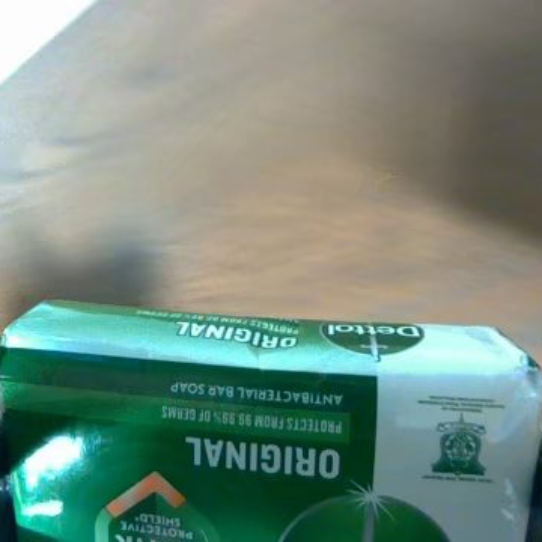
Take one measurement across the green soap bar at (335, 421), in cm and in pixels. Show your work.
True size ≈ 8.1 cm
Endpoints: (3, 421), (541, 421)
Apparent size = 541 - 3 = 538 px
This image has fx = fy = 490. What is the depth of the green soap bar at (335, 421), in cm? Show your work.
Depth = focal length * true size / apparent size = 490 * 8.1 / 538 = 7.4 cm
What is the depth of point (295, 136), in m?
0.262
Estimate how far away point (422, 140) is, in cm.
22.0
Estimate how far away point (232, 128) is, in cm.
28.9
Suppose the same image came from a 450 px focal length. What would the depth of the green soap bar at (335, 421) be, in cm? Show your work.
Depth = focal length * true size / apparent size = 450 * 8.1 / 538 = 6.8 cm
